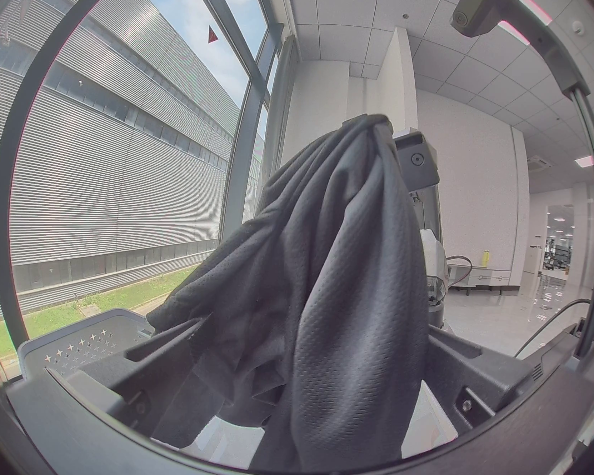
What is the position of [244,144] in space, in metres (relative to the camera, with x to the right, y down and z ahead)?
(-0.419, -0.734, 1.353)

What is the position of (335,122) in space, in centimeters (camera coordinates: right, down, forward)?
(42.9, -128.3, 184.2)

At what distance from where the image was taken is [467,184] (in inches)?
81.14

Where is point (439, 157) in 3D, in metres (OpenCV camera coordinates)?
(2.035, -1.106, 2.095)

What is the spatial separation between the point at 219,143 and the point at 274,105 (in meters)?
0.890

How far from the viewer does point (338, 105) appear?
6.005 feet

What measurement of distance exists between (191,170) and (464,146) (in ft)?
11.448

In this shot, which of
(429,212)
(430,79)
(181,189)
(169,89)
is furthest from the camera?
(430,79)

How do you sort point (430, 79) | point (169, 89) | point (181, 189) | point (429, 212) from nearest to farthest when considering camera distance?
point (429, 212), point (169, 89), point (181, 189), point (430, 79)

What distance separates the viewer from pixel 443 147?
82.32 inches

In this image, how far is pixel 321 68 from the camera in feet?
5.971

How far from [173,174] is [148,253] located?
0.418 metres

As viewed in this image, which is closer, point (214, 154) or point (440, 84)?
point (214, 154)

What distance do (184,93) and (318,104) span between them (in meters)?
1.628

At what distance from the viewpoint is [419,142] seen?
12.9 cm

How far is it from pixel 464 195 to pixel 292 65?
2.923 meters

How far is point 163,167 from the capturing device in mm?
754

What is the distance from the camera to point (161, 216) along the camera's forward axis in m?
0.800

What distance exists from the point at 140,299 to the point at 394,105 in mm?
2449

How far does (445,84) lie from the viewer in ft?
5.810

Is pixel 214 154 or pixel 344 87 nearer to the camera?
pixel 214 154

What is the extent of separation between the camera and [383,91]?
5.612ft

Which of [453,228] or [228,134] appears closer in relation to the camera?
[228,134]
